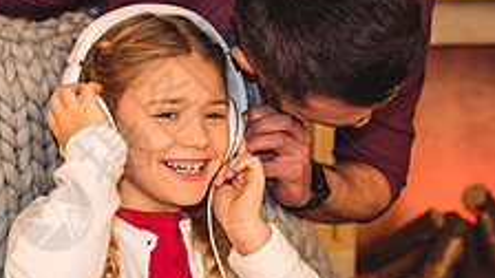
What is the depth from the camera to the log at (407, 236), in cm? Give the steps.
Edges: (357, 271), (447, 219)
Physical size across the view ≈ 38.0 cm
Size in the image = √((447 - 357)² + (271 - 219)²) = 104 px
Focal length ≈ 710 px
Depth = focal length · physical size / size in the image = 710 · 38.0 / 104 = 259.4 cm
